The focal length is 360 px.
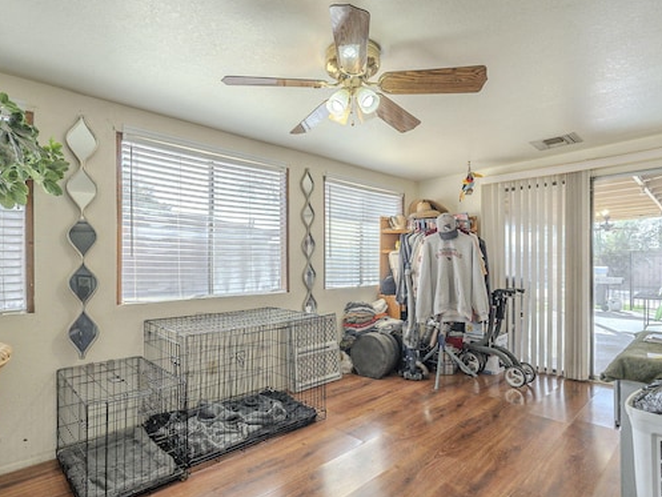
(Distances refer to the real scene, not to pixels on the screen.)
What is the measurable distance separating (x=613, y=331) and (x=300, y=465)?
3.48m

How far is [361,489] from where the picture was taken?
6.25 ft

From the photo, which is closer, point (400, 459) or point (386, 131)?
point (400, 459)

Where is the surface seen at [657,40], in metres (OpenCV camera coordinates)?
(1.66, -1.06, 1.87)

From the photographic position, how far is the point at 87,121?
97.3 inches

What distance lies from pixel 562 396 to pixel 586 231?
5.44 feet

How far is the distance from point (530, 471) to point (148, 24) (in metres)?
3.13

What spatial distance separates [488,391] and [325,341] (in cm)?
161

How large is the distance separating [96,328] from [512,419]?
3108 millimetres

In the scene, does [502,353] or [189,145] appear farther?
[502,353]

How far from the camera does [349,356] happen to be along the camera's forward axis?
3983mm

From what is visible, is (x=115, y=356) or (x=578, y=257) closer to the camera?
(x=115, y=356)

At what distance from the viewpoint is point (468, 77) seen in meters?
1.71

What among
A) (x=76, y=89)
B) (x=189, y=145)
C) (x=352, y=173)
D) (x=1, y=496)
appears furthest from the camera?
(x=352, y=173)

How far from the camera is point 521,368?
11.3 feet

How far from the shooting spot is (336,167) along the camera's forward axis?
4164 millimetres

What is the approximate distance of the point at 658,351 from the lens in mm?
1811

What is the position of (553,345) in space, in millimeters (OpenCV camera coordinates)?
(2380, 1046, 3870)

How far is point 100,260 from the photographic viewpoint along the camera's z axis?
8.20 feet

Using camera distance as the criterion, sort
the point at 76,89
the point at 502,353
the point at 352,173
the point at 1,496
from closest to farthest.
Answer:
the point at 1,496, the point at 76,89, the point at 502,353, the point at 352,173

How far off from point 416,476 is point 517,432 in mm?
994

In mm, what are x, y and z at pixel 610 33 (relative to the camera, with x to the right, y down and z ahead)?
(1381, -1058, 1812)

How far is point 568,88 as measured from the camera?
2.39m
